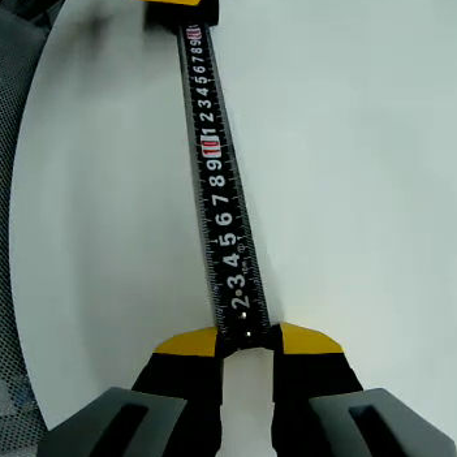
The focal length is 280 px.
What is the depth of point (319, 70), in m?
0.17
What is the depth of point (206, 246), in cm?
11.7
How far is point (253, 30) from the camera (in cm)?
18.5
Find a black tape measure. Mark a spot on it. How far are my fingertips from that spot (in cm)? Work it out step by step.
Where the fingertips would meet: pixel (257, 316), depth ≈ 12.5 cm
Black tape measure: pixel (241, 317), depth ≈ 10.6 cm
Forward = object depth - fingertip depth = 10.6 - 12.5 = -1.9 cm
Right of the fingertips ≈ -0.7 cm
Down from the fingertips ≈ -0.9 cm
Straight-line distance = √(forward² + right² + down²) = √((-1.9)² + (-0.7)² + (-0.9)²) = 2.2 cm
